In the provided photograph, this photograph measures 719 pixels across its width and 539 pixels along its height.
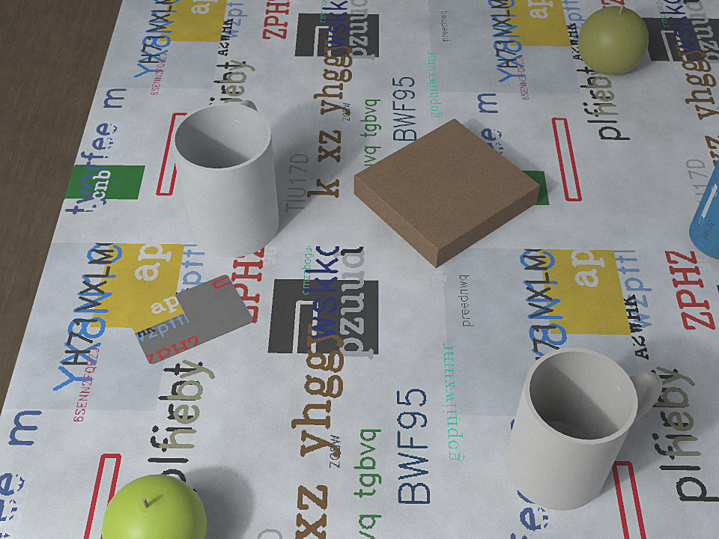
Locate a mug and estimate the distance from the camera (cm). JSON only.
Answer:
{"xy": [230, 195], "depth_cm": 70.7}

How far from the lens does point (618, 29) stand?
0.867 metres

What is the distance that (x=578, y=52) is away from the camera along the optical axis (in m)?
0.936

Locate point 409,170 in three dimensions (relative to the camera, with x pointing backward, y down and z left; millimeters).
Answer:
(-795, -85, -43)

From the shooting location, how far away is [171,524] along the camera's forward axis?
0.559 meters

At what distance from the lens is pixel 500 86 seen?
35.52 inches

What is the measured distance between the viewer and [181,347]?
70.6 cm

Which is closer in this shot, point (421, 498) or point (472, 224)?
point (421, 498)

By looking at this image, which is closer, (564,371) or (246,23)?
(564,371)

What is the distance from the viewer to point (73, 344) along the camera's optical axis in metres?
0.708

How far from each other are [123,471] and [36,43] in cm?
194.1

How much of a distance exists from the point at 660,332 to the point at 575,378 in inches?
5.38

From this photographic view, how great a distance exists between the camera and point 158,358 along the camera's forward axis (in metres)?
0.700

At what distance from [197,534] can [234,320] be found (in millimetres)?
196

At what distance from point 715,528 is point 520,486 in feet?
0.431

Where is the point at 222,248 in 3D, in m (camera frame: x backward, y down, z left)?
(-0.756, -0.017, 0.112)

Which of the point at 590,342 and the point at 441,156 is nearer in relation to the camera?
the point at 590,342

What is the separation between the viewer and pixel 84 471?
641mm
